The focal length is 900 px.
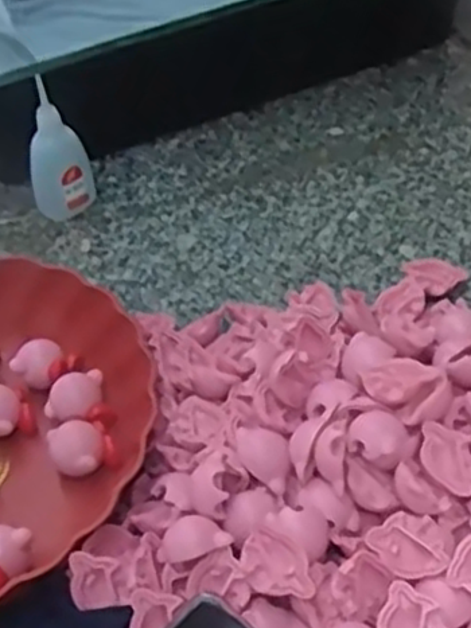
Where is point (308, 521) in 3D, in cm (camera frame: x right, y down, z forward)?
(3.3, 9.3, 40.0)

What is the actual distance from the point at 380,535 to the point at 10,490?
19.7cm

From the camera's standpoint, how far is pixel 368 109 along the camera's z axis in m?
0.712

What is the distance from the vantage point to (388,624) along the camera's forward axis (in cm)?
37.1

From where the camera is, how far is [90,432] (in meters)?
0.462

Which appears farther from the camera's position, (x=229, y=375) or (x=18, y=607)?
(x=229, y=375)

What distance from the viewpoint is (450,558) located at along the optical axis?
380mm

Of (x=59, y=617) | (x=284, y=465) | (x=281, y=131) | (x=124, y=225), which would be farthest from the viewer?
(x=281, y=131)

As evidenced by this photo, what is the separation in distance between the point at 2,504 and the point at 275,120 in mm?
387

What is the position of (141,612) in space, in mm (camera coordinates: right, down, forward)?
(-40, 127, 372)

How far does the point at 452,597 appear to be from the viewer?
372mm

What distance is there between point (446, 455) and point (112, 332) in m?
0.196

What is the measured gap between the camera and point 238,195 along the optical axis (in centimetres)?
64.3

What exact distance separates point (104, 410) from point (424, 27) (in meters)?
0.454

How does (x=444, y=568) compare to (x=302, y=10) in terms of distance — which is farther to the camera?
(x=302, y=10)

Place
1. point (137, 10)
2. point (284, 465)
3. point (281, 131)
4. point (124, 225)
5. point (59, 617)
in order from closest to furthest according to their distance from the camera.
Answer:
point (59, 617)
point (284, 465)
point (124, 225)
point (281, 131)
point (137, 10)

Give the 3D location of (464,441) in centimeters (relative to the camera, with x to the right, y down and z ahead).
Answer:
(10.3, 5.8, 40.6)

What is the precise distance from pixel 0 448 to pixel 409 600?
241 millimetres

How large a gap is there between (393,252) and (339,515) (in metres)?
0.232

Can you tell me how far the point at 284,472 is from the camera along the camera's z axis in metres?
0.420

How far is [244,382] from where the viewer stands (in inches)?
18.22

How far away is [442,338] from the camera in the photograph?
0.483 m

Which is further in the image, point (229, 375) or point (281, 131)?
point (281, 131)
